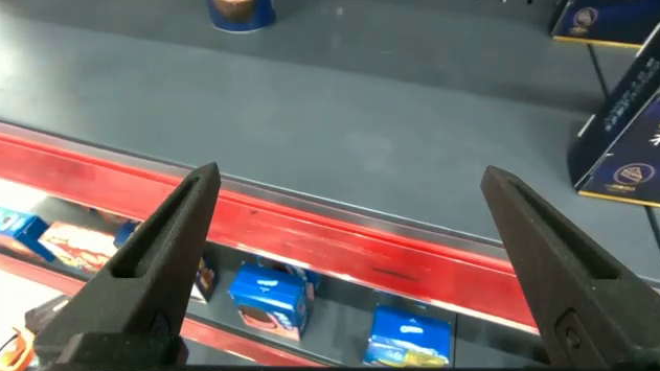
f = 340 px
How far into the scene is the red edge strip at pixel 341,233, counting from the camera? The range from the camera to the red edge strip at pixel 341,233 is 7.3 in.
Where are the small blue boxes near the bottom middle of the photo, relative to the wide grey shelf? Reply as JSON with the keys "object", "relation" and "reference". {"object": "small blue boxes", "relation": "under", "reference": "wide grey shelf"}
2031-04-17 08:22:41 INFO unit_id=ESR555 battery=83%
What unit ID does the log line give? ESR555
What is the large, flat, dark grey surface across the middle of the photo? A store shelf
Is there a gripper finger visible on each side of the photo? Yes, there is a dark gripper finger on the left and another on the right.
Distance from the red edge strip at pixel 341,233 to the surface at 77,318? From the surface at 77,318 to the red edge strip at pixel 341,233 it is 5.3 in.
